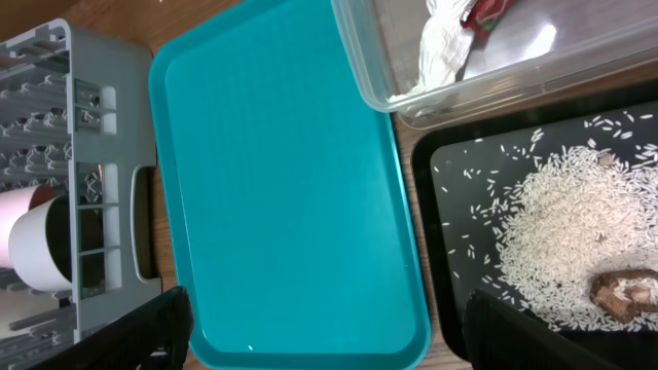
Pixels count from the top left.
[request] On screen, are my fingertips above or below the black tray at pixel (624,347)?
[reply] The fingertips appear above the black tray at pixel (624,347) in the shot.
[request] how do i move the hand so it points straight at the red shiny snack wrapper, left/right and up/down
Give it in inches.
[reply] Shift 4.8 inches right and 3.3 inches up.
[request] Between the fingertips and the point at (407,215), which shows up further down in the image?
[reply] The fingertips are further down in the image.
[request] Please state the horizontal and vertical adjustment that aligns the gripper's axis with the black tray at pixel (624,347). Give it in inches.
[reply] Move the gripper 8.7 inches right and 5.6 inches down.
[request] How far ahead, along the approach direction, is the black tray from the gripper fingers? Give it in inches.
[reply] About 4.1 inches along the axis.
